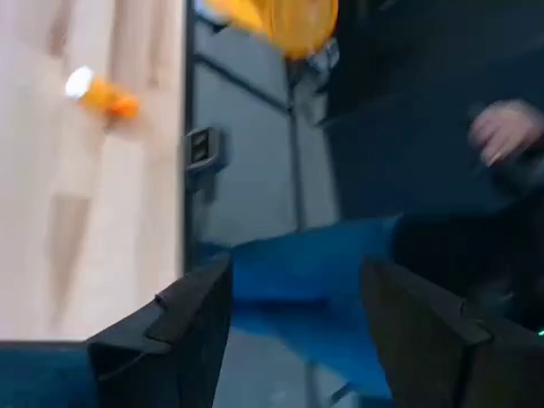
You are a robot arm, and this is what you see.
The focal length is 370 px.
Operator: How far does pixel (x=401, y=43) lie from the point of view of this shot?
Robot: around 2.234 m
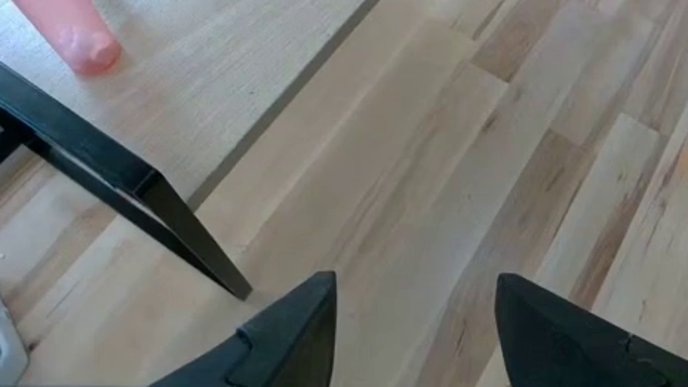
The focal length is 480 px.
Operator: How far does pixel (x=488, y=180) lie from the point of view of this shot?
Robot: around 0.354 m
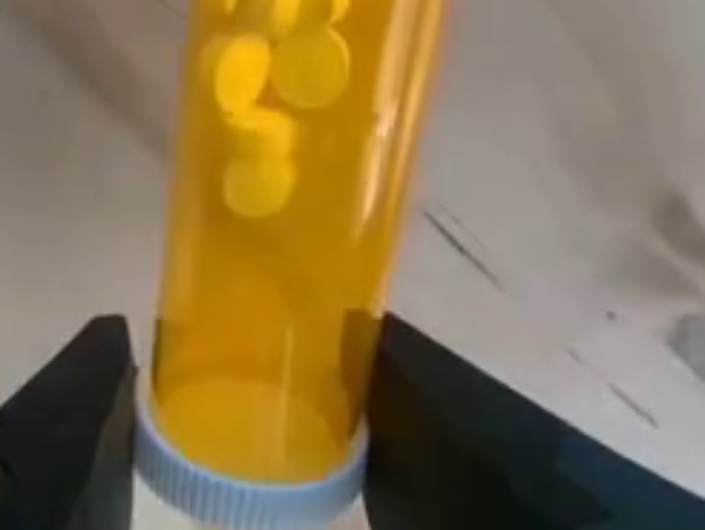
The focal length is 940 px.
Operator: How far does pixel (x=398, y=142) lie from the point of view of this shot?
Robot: around 0.087 m
